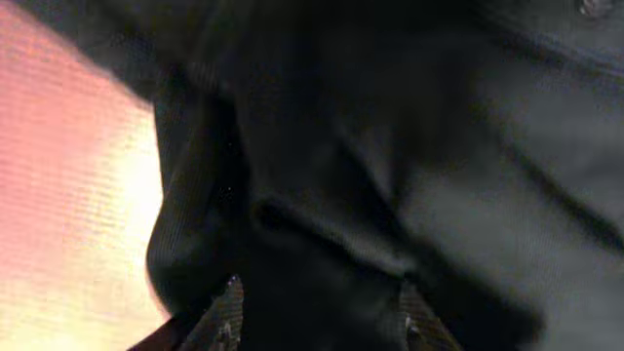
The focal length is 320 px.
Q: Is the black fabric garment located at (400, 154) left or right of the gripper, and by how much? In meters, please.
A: right by 0.031
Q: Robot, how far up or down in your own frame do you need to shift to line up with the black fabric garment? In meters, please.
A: up by 0.031
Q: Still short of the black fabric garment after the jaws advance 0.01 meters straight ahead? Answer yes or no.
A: yes
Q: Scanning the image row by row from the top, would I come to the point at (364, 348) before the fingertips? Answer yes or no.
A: no
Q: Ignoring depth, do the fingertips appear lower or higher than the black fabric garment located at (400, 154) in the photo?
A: lower
